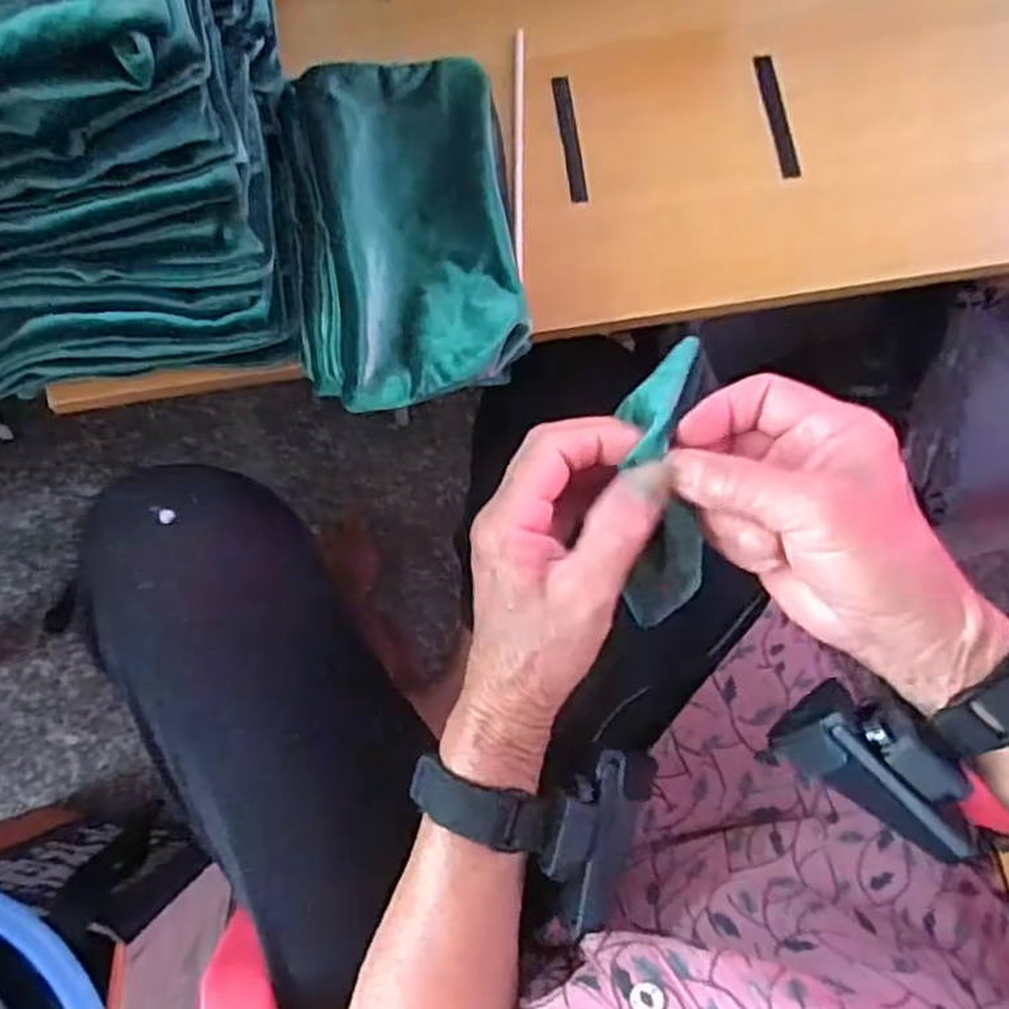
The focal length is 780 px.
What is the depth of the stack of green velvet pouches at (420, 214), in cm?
37.4
